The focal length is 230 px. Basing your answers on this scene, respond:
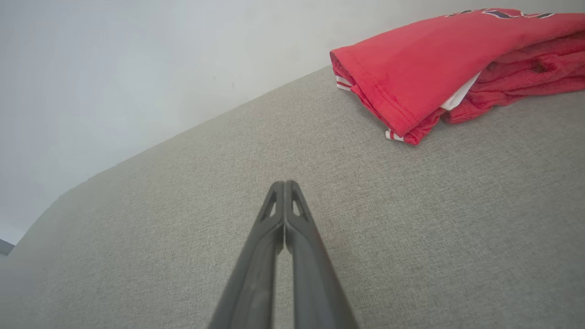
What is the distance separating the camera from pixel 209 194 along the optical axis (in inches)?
10.22

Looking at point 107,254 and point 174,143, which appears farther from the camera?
point 174,143

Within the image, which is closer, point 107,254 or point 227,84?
point 107,254

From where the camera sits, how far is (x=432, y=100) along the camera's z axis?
174mm

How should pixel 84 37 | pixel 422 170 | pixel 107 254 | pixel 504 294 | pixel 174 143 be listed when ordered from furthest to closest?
pixel 84 37
pixel 174 143
pixel 107 254
pixel 422 170
pixel 504 294

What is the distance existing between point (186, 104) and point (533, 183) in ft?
2.230

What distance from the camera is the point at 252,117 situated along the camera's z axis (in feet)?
1.195

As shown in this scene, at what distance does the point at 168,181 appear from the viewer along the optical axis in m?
0.318

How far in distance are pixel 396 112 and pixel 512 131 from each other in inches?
3.72

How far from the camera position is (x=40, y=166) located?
0.675 metres

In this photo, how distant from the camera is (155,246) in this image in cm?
24.1

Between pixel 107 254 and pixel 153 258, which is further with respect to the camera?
pixel 107 254

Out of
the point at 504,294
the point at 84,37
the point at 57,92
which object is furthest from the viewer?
the point at 57,92

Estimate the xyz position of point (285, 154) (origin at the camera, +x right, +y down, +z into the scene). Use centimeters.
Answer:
(-0.7, -3.1, 25.7)

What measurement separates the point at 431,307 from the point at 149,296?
0.773 ft

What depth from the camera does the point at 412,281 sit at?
0.466 feet

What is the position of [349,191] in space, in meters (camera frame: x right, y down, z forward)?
(0.051, 0.009, 0.195)

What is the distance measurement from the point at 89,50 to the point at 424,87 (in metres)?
0.701

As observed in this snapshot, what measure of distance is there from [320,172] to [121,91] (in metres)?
0.626

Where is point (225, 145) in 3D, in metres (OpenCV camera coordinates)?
(-0.097, -0.052, 0.326)

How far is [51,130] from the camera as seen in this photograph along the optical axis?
0.611 m

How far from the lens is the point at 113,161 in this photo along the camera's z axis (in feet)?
2.274

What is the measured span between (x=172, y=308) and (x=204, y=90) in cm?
54.2
